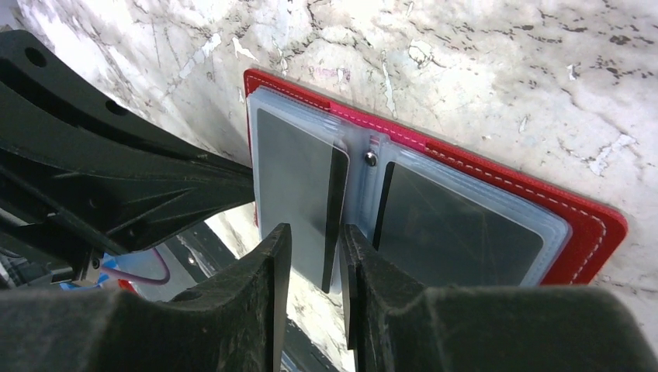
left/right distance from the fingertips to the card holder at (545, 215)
6.7 centimeters to the right.
